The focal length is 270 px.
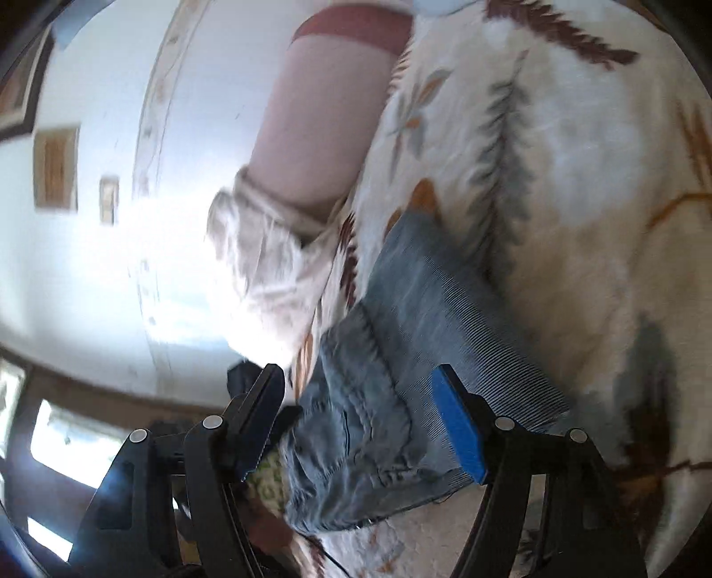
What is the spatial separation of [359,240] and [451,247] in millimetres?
190

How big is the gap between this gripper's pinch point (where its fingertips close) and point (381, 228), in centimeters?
19.4

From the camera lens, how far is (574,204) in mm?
86

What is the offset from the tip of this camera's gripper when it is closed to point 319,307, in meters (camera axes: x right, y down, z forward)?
(-0.056, -0.019, 0.308)

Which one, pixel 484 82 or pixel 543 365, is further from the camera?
pixel 484 82

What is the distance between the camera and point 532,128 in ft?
0.345

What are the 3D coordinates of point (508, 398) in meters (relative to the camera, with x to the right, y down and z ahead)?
(0.065, 0.043, 0.097)

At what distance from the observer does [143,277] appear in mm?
671

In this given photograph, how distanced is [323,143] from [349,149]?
0.138ft

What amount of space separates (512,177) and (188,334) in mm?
1029

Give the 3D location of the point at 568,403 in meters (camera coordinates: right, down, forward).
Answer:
(0.085, 0.042, 0.077)

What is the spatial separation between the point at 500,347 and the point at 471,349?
0.017 m

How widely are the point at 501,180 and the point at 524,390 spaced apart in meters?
0.113

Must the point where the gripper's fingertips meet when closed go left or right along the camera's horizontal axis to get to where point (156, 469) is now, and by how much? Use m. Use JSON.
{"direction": "left", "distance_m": 0.057}

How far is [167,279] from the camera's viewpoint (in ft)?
2.334

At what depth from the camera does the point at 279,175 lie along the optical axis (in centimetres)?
40.6

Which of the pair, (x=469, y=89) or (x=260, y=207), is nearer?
(x=469, y=89)

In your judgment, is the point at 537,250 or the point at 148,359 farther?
the point at 148,359

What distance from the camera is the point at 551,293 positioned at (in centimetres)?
9.7

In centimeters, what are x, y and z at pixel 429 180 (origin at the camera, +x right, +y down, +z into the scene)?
(6.2, -9.6, 20.6)

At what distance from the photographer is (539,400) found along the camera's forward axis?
8.6 cm

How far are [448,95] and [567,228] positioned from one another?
0.172 meters

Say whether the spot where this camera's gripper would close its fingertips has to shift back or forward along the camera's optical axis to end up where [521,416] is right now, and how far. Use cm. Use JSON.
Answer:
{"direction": "back", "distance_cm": 4.0}

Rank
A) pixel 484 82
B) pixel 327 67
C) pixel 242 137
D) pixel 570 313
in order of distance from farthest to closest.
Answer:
pixel 242 137 → pixel 327 67 → pixel 484 82 → pixel 570 313

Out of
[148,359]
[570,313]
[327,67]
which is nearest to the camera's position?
[570,313]

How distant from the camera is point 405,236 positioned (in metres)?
0.196

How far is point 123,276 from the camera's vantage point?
63.6cm
